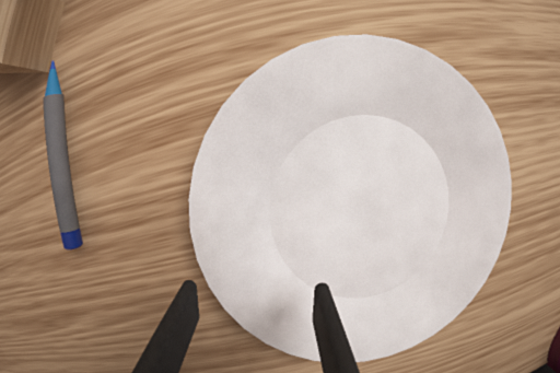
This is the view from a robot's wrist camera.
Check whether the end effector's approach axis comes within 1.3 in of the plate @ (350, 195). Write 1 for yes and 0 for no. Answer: 0
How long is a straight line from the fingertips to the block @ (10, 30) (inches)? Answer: 7.4
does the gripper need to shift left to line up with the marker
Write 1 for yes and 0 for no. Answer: 1
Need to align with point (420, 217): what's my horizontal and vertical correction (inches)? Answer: 3.7 right, then 1.3 up
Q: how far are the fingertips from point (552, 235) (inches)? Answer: 9.1
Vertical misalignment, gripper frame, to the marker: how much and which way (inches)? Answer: 2.6 up
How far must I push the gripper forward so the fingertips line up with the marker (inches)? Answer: 1.0
